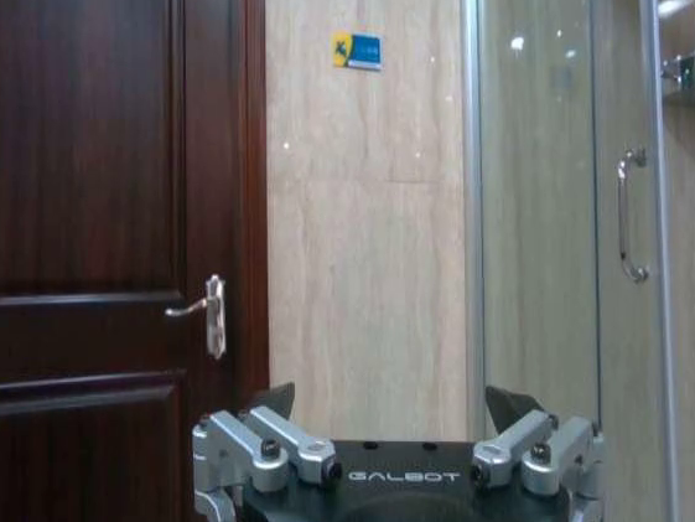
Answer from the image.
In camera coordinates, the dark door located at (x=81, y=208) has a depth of thirty-seven inches.
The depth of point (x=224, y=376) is thirty-nine inches.
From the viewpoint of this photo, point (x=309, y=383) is thirty-seven inches away.
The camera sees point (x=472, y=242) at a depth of forty inches.
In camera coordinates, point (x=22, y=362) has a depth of thirty-six inches.
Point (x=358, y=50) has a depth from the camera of thirty-nine inches.
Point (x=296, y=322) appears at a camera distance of thirty-seven inches.
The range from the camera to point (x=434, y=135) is forty inches.
